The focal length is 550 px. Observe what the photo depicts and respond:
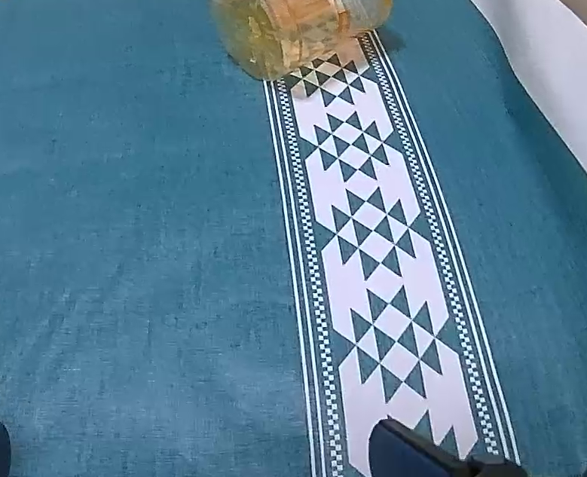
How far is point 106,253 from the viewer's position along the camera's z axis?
22.1cm

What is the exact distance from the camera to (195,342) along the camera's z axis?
19.8 cm

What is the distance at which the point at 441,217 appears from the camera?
231 millimetres

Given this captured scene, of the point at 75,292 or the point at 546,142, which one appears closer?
the point at 75,292

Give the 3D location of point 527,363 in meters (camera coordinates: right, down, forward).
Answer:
(0.087, 0.043, 0.189)

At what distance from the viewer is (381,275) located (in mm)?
215

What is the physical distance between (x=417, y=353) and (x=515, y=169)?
10.5cm

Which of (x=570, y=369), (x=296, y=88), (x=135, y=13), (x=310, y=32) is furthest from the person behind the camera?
(x=135, y=13)

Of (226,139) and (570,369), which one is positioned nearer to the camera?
(570,369)

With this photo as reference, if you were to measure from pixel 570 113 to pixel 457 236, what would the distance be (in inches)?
2.84

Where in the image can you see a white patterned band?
[374, 251]

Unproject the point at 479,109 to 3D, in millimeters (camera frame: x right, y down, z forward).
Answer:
(95, -65, 269)

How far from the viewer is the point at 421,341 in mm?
199

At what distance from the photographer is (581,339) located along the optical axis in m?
0.187

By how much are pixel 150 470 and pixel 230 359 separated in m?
0.048

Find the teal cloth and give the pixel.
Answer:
(117, 251)

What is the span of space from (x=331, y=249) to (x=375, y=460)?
10.3 centimetres

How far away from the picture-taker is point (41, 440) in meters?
0.173

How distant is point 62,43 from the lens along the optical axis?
0.315 meters
